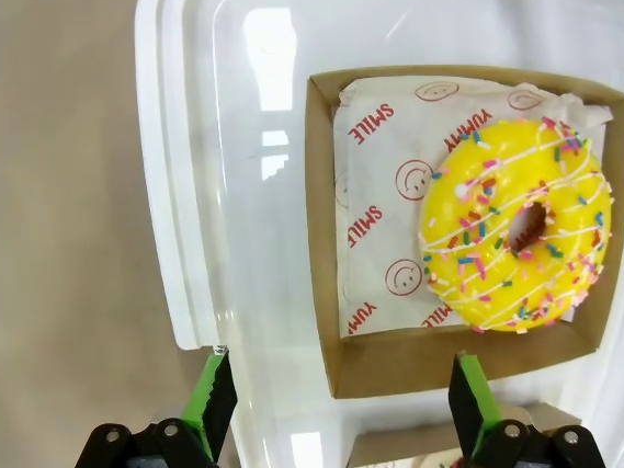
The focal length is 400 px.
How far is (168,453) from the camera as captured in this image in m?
0.083

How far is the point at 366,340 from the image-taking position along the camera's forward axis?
0.183m

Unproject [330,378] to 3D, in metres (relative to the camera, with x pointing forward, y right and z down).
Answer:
(0.158, 0.008, 0.060)

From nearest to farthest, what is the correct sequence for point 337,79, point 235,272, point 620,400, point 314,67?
point 337,79 → point 314,67 → point 235,272 → point 620,400

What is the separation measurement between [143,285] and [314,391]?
103 mm

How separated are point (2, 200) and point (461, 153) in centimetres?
22.7

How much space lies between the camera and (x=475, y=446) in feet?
0.309

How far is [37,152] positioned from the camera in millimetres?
164

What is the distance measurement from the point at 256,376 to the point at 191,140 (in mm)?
118

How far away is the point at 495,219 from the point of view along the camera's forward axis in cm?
13.7

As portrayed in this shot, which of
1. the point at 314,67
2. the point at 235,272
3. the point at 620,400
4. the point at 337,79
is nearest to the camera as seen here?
the point at 337,79

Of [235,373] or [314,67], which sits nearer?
[314,67]

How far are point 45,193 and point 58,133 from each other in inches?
1.25

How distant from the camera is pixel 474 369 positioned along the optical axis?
4.54 inches

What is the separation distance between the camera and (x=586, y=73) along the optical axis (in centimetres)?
15.2

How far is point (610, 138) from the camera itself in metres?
0.139

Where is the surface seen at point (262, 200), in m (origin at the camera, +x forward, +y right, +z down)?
(0.166, -0.021, -0.014)

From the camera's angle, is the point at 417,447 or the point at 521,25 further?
the point at 417,447

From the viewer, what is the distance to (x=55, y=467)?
224 mm

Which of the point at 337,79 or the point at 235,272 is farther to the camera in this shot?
the point at 235,272

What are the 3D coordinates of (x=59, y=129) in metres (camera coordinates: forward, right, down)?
(0.161, -0.123, -0.052)

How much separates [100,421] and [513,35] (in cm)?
31.5

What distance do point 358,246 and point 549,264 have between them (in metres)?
0.084
